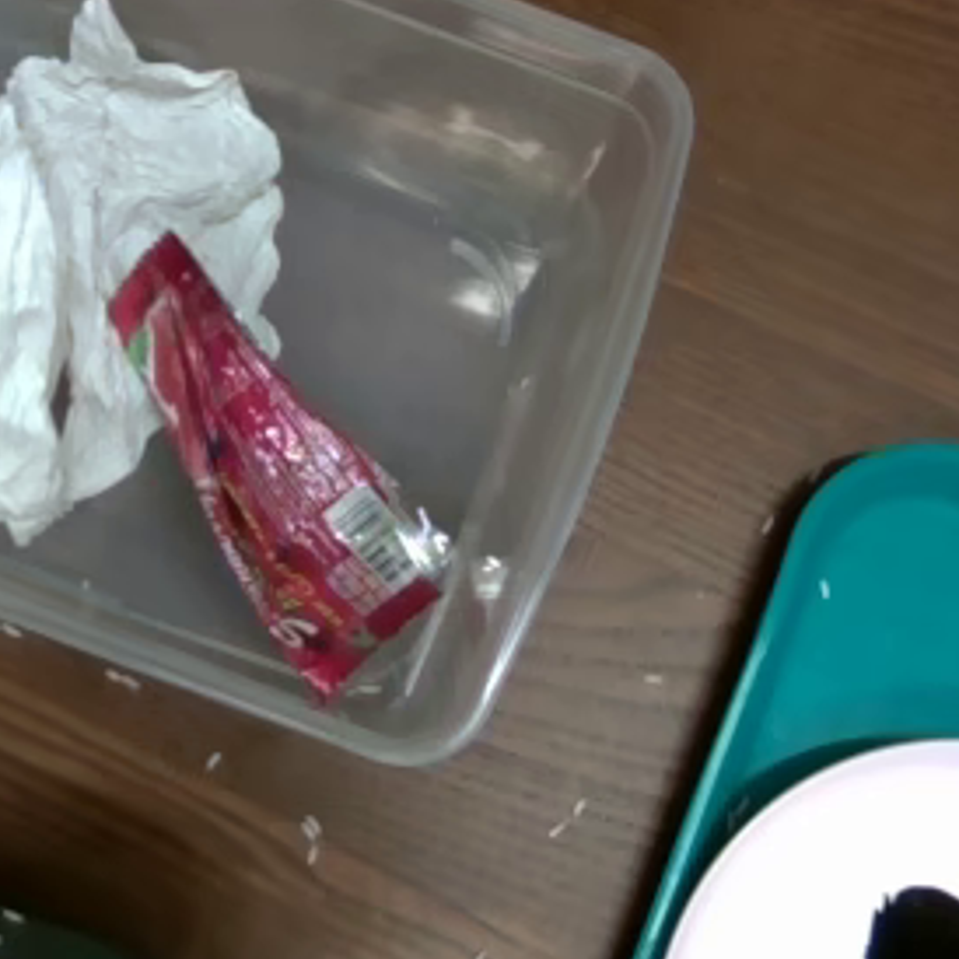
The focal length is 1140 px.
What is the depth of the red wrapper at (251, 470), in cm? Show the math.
True span ≈ 12.9 cm
Endpoints: (112, 313), (397, 635)
Apparent span = √((397 - 112)² + (635 - 313)²) = 430 px
Depth = focal length · true span / apparent span = 1140 · 12.9 / 430 = 34.2 cm
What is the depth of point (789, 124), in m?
0.393
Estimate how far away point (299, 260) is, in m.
0.380
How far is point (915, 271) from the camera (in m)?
0.384
